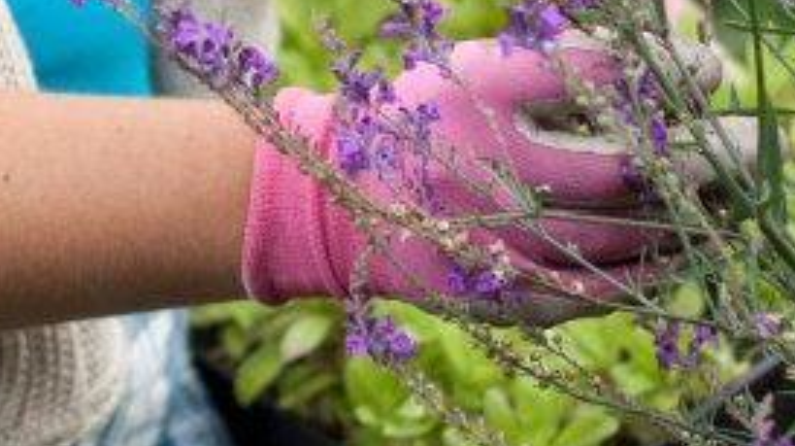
Operator: Find the true width of the pink gardening glove at x=479, y=144.
Robot: Best guess: 0.11 m.
Operator: How big is the green leaf at x=770, y=155 along its longest side?
Robot: 0.05 m.
Operator: How long is the glove cuff at x=295, y=214 physically?
Robot: It measures roughly 0.09 m.
Operator: Determine the physical width of the purple flower spike at x=211, y=48.
Robot: It's about 0.02 m across.
